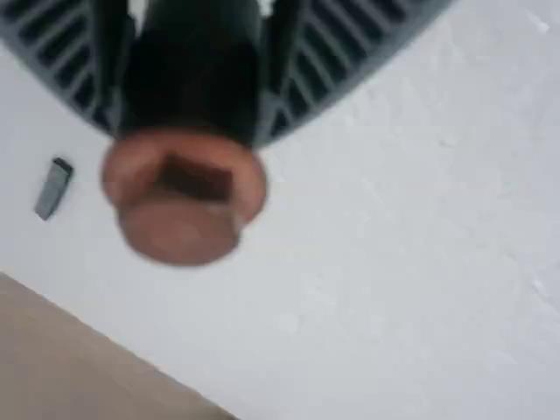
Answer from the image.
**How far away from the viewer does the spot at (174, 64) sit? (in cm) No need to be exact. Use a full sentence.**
Seen from the camera, the spot at (174, 64) lies at a depth of 6cm.

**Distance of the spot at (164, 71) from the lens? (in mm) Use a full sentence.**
The spot at (164, 71) has a depth from the camera of 59mm.

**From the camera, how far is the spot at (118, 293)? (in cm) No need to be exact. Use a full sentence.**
The spot at (118, 293) is at a depth of 23cm.

